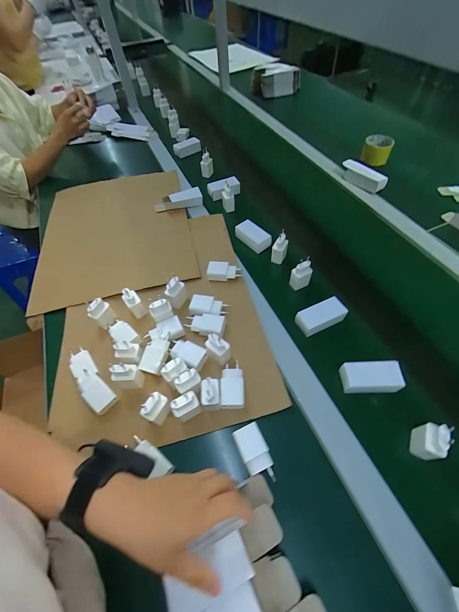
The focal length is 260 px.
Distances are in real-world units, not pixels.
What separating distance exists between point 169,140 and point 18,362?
3.219 ft

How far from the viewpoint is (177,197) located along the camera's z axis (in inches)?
28.91

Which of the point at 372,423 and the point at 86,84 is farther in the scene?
the point at 86,84

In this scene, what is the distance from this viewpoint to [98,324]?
0.54m

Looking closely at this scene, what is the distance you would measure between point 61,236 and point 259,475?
81.0 cm

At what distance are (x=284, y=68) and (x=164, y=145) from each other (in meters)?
0.67

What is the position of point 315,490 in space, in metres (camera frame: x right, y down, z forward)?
(0.128, 0.276, 0.395)

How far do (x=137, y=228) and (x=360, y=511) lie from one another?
808mm

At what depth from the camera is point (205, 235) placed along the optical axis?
710mm

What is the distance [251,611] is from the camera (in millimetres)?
274

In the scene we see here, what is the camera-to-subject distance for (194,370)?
429 millimetres

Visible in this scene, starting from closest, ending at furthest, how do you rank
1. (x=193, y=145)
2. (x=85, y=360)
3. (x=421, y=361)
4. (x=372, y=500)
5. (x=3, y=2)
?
(x=372, y=500), (x=85, y=360), (x=421, y=361), (x=193, y=145), (x=3, y=2)

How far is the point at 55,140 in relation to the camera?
2.709 feet

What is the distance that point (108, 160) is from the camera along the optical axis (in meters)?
1.07

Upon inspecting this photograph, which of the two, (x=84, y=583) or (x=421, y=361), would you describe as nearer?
(x=84, y=583)

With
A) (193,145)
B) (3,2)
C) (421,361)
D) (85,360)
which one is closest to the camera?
(85,360)

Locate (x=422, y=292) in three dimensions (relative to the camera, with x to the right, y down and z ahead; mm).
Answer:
(533, -37, 731)

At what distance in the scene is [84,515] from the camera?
23.1 cm

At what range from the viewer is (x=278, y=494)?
1.327 ft

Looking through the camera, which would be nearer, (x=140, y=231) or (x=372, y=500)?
(x=372, y=500)

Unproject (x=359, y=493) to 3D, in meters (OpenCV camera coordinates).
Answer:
(0.188, 0.272, 0.383)

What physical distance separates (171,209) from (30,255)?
78.2 cm

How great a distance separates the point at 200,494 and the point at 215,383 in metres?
0.17
